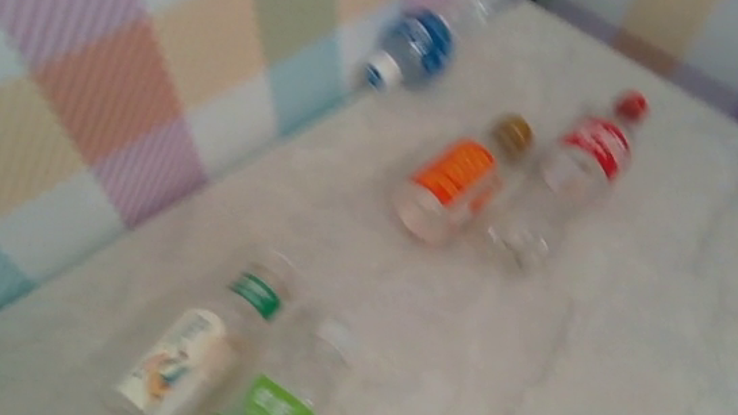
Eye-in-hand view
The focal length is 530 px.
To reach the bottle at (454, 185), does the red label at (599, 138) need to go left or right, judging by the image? Left
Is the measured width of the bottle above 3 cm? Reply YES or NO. YES
